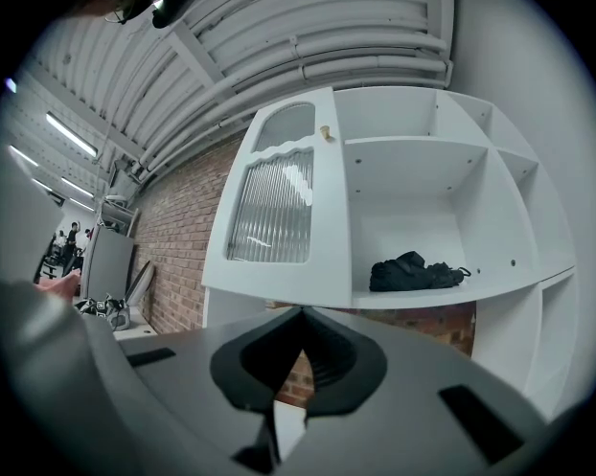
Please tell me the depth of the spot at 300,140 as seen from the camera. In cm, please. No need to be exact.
30
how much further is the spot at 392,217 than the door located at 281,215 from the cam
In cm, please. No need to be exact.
15
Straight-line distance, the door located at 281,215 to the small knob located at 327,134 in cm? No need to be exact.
20
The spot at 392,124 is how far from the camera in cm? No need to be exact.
43
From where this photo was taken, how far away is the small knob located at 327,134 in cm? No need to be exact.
26
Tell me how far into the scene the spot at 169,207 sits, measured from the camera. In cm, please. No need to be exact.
117
